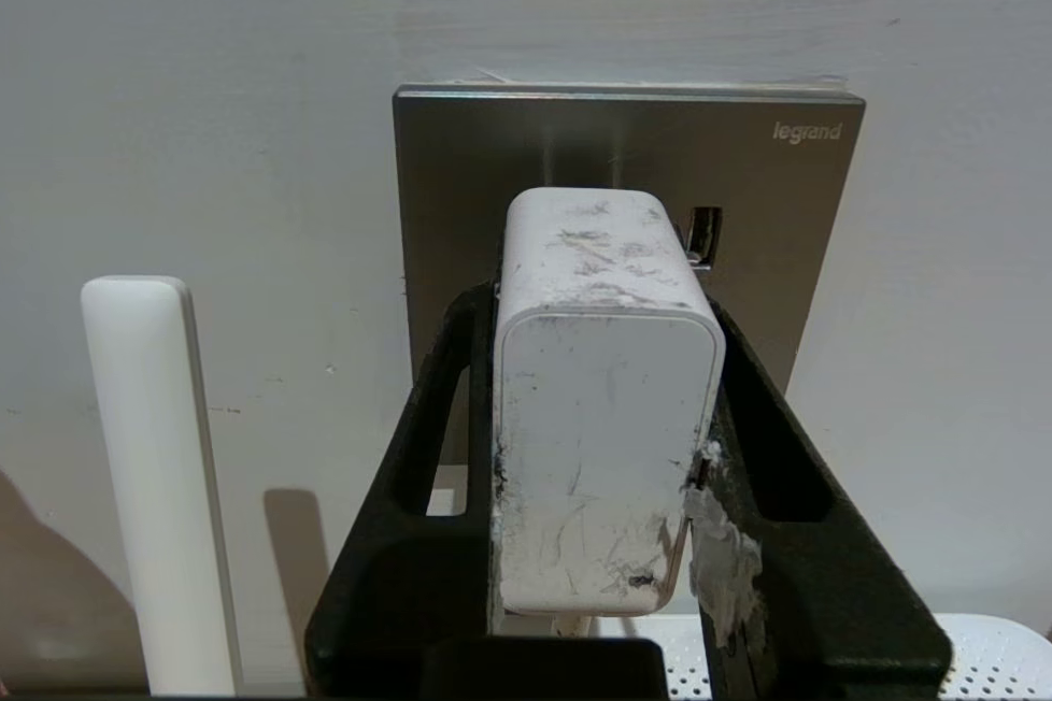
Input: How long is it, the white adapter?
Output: about 2.8 inches
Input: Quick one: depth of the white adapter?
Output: about 3.7 inches
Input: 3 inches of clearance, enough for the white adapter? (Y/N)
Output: Y
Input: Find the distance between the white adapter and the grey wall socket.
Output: about 2.4 inches
